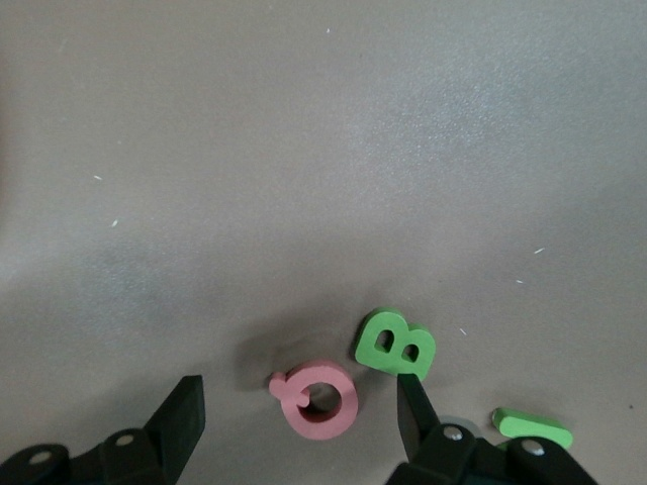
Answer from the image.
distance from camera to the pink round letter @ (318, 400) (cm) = 17
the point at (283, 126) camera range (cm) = 16
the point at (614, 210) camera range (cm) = 16
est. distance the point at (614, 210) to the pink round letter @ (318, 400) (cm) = 15
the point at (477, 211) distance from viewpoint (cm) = 16
